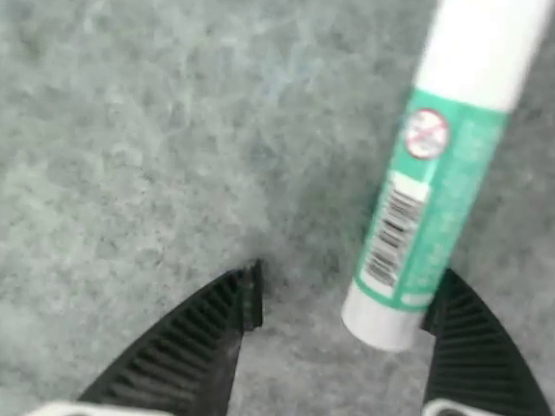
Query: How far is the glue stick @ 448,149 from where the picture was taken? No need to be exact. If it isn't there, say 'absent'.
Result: About 4 inches.
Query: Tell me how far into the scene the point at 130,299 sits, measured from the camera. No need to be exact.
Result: That's 5 inches.
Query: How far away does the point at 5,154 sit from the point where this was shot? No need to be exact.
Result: The point at 5,154 sits about 4 inches away.
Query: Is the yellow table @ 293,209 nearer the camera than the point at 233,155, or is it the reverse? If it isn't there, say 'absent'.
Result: absent
